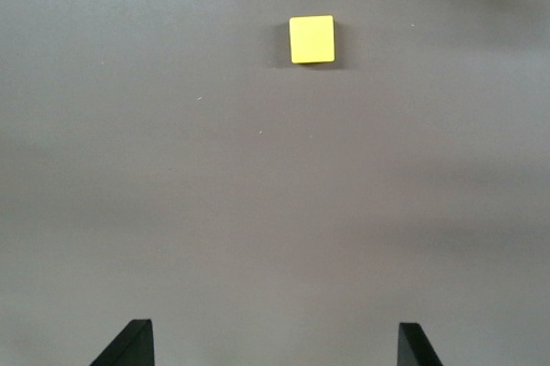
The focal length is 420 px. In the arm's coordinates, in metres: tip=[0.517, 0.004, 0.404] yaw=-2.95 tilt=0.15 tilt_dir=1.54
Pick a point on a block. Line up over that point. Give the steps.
Block: at (312, 39)
Spot straight below the gripper: (306, 147)
Error right in the picture ≈ 0.011 m
Error up in the picture ≈ 0.133 m
Picture right, in the arm's axes = (cos(yaw), sin(yaw)) = (cos(-2.95), sin(-2.95)) = (-0.982, -0.190)
Picture up, in the arm's axes = (-sin(yaw), cos(yaw)) = (0.190, -0.982)
Move = error right × picture right + error up × picture up = 0.011 × (-0.982, -0.190) + 0.133 × (0.190, -0.982) = (0.014, -0.133) m
Target = tip + move = (0.517, 0.004) + (0.014, -0.133) = (0.531, -0.129) m
Distance to move = √(0.014² + (-0.133)²) = 0.134 m
Already lined up (within 0.02 m)? 0.134 ≥ 0.02, so no
